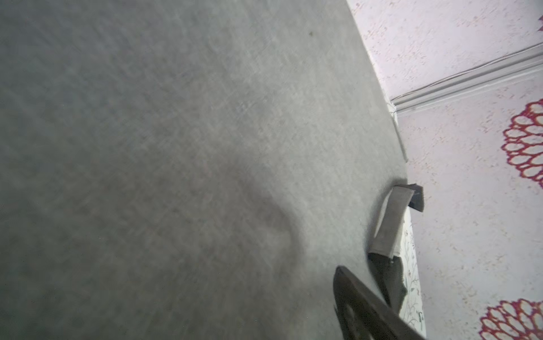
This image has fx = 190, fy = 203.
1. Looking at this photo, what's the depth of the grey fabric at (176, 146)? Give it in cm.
8.2 cm
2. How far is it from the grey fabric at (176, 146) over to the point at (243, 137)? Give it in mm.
37 mm
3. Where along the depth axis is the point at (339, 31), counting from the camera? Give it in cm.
25.8 cm
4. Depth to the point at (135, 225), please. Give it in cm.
6.8 cm
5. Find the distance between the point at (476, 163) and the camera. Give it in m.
0.446 m
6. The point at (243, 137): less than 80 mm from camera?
no
